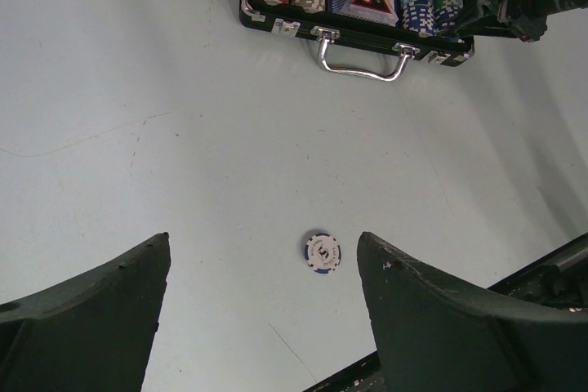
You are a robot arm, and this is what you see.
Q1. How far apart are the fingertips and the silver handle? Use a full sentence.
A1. The straight-line distance between the gripper tips and the silver handle is 32.3 cm.

